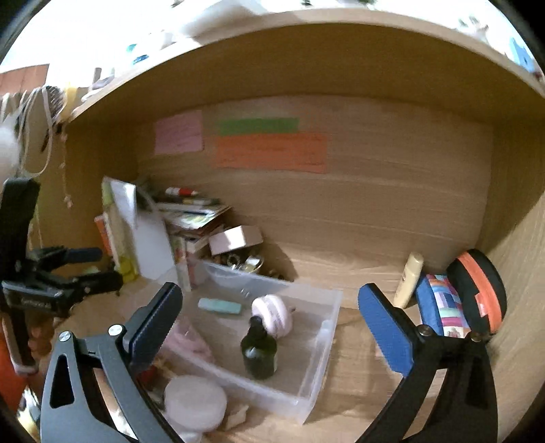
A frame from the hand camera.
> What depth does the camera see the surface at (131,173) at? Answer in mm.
approx. 457 millimetres
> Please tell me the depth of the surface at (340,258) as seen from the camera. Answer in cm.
approx. 36.9 centimetres
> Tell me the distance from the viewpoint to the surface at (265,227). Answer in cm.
approx. 40.3 centimetres
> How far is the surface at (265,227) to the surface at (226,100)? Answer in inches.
approx. 10.0 inches
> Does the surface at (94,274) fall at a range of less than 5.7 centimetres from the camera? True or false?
false
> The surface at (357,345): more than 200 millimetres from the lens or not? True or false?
true
